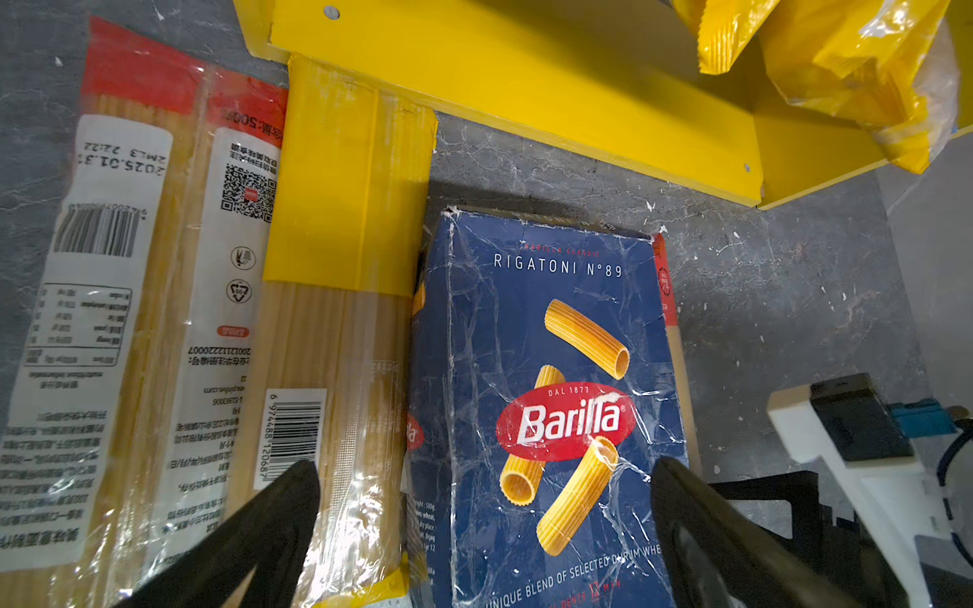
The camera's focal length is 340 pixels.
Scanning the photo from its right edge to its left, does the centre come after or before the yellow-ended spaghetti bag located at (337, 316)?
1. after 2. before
2
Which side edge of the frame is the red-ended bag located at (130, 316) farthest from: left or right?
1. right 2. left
1
